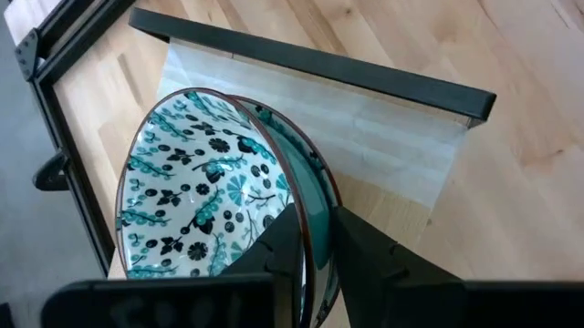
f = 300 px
To center on the floral mini bowl at <196, 182>, the arm must translate left.
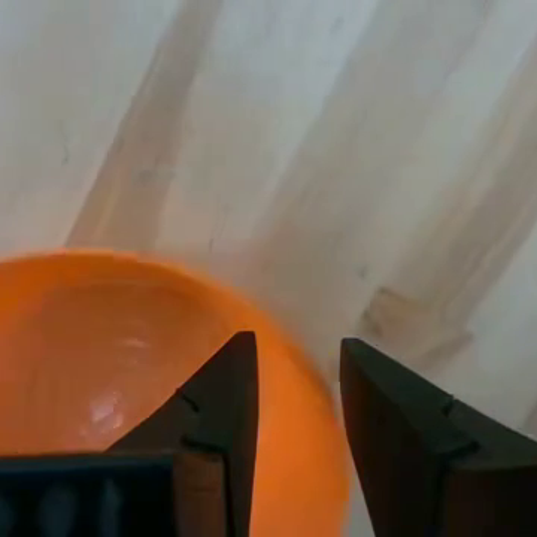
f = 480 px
To center on the plain orange mini bowl at <64, 390>, the arm must translate left.
